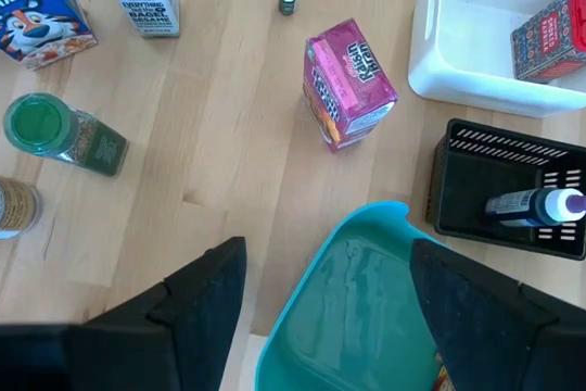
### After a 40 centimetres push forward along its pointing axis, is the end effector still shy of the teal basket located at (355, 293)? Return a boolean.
false

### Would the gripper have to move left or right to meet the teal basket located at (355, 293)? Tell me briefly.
Confirmed: right.

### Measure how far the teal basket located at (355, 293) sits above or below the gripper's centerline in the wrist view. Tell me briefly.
A correction of 16.5 centimetres down.

